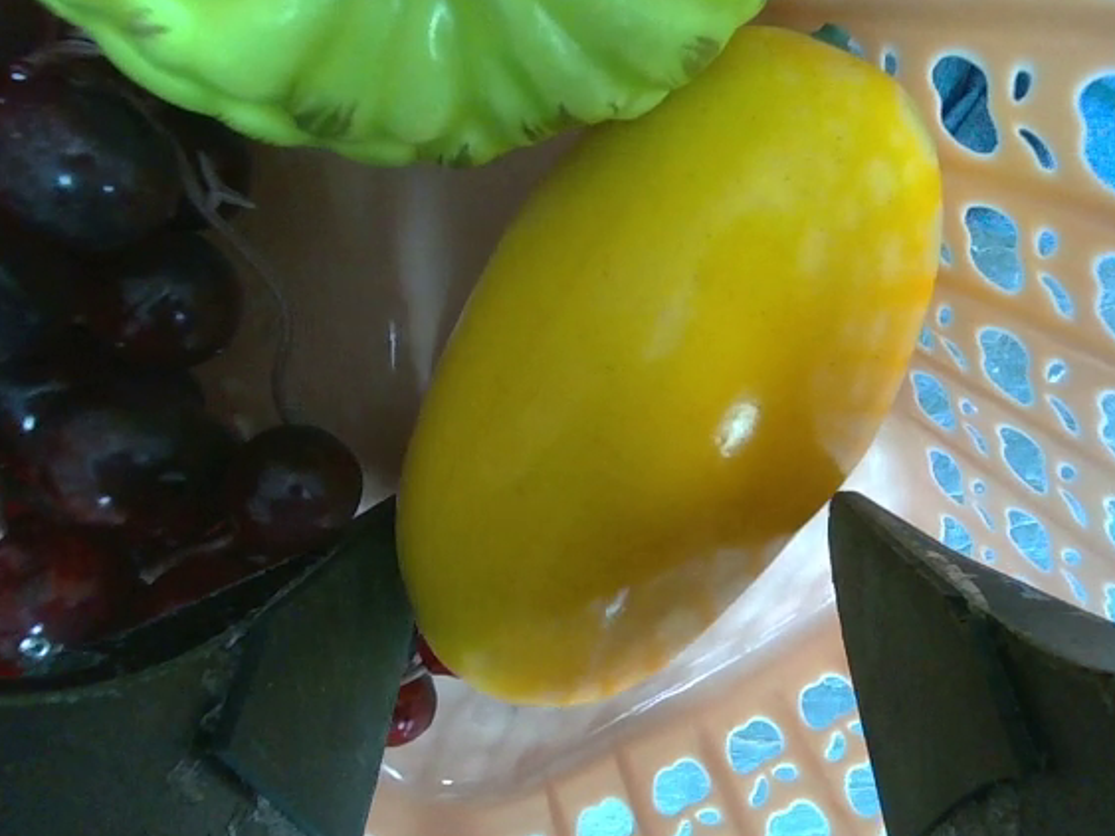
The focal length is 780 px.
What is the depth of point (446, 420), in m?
0.098
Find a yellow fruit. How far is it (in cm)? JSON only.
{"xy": [676, 357], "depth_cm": 8.9}
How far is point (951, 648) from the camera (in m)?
0.085
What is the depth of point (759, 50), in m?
0.086
